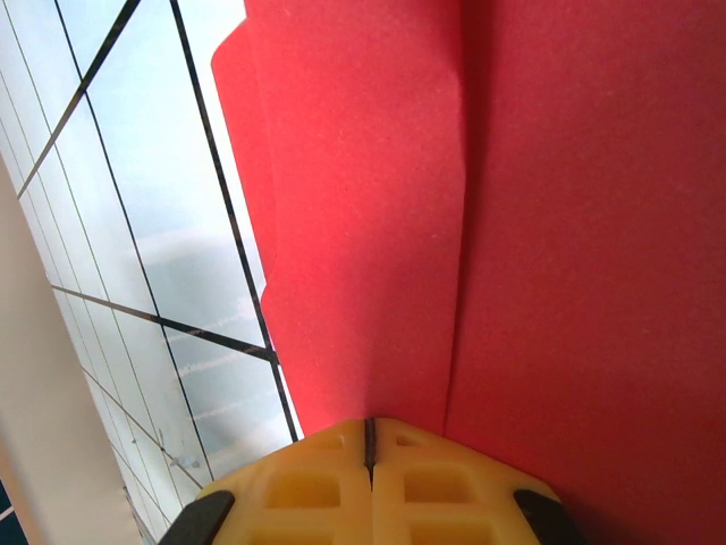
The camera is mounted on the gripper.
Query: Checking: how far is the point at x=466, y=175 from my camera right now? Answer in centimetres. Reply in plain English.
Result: Somewhere near 6.2 centimeters.
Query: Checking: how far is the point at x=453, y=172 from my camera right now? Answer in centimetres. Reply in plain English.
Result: Somewhere near 6.3 centimeters.
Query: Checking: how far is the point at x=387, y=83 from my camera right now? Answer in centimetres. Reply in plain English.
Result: Somewhere near 6.5 centimeters.
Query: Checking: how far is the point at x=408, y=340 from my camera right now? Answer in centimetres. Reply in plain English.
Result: Somewhere near 7.9 centimeters.
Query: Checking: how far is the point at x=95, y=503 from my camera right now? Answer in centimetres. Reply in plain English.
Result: Somewhere near 57.9 centimeters.
